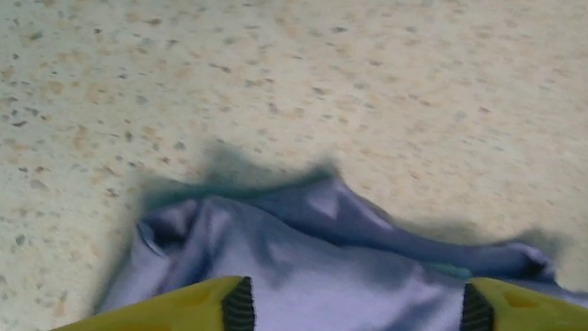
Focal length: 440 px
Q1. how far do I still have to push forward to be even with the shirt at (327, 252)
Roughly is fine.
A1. 7 centimeters or so.

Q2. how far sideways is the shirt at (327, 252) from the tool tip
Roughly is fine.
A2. Around 1 centimeter left.

